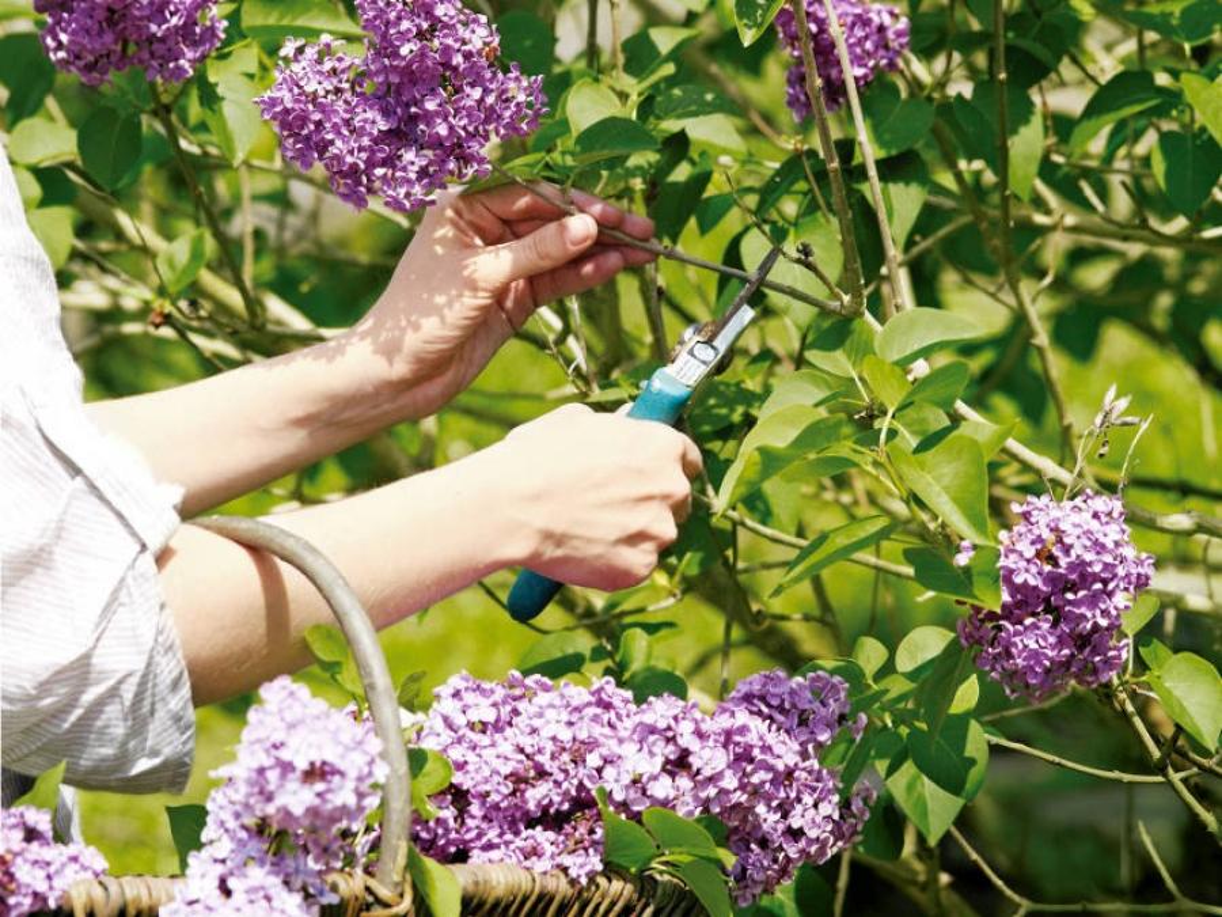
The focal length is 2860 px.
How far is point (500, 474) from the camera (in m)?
1.208
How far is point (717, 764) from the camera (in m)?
1.203
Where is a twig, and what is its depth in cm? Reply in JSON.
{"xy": [675, 252], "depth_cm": 131.1}
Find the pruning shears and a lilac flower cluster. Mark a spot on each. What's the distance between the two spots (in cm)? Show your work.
Pruning shears: at (663, 405), depth ≈ 129.2 cm
Lilac flower cluster: at (638, 768), depth ≈ 119.2 cm
Gap across the image ≈ 15.4 cm
Depth gap = 129.2 − 119.2 = 10.0 cm
Total distance = √(gap across the image² + depth gap²) = √(15.4² + 10.0²) = 18.4 cm
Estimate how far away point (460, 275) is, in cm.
135.9
